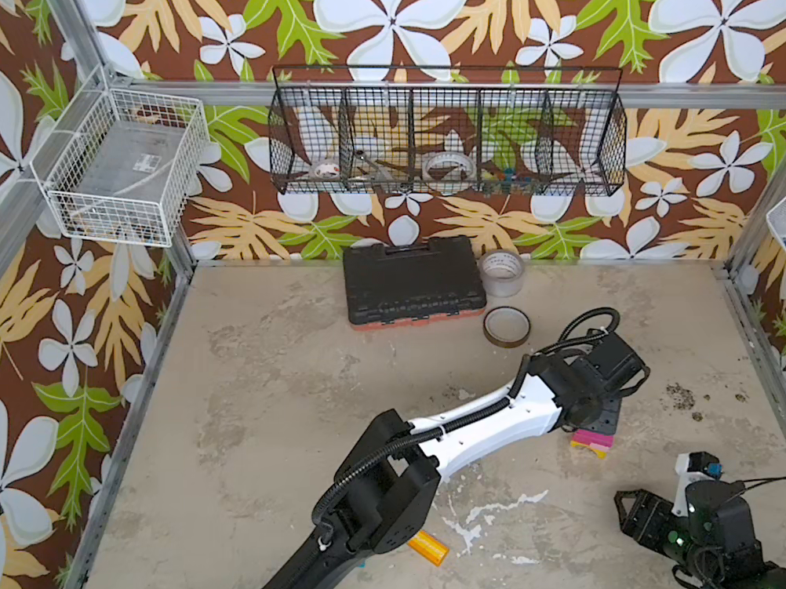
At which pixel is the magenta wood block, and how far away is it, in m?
(603, 441), 0.914 m
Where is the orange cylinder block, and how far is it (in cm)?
(433, 550), 84.6 cm
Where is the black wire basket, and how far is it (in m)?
(442, 129), 0.987 m
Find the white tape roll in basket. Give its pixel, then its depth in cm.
(436, 165), 99.4 cm
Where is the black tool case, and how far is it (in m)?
(434, 278), 1.154 m
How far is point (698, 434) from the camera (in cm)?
98.4
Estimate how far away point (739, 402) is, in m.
1.025
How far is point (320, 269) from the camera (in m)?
1.231
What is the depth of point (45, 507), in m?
0.810
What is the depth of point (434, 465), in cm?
55.8
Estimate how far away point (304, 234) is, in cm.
121.0
